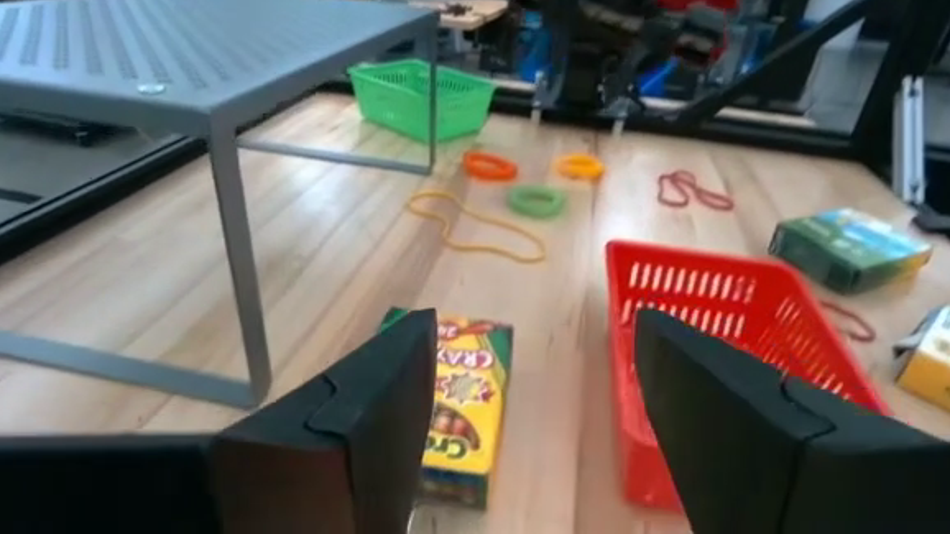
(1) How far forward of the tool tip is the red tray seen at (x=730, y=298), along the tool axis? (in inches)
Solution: 7.9in
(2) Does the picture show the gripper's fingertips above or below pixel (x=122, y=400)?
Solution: above
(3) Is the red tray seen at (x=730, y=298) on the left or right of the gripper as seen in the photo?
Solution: right
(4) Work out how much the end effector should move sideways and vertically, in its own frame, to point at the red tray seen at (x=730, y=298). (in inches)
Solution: right: 5.4in, down: 3.5in
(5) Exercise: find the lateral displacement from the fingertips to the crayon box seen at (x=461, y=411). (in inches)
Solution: left: 1.0in
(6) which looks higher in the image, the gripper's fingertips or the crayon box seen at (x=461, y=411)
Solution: the gripper's fingertips
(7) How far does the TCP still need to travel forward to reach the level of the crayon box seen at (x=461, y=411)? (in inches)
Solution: 4.2in
